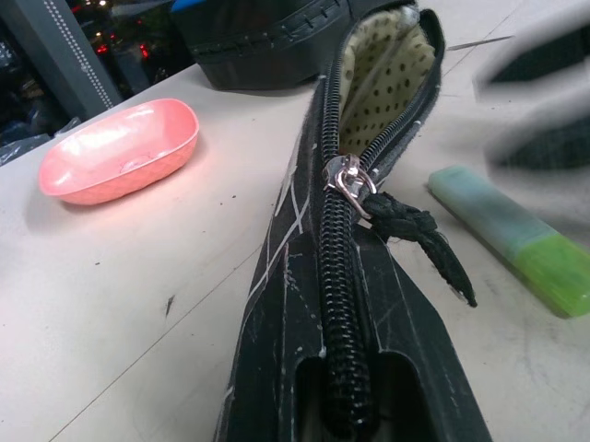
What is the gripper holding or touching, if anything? The gripper doesn't appear to be holding anything, though the black zippered pouch is right in front of the camera.
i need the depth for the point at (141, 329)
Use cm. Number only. 20.5
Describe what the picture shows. A partly open black zippered pouch with a dotted lining is on a pale, scuffed tabletop, with a pink dish, a green-capped marker and a dark container around it.
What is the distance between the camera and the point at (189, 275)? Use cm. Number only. 22.9
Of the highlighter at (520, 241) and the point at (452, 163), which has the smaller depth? highlighter at (520, 241)
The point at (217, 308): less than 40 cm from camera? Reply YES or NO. YES
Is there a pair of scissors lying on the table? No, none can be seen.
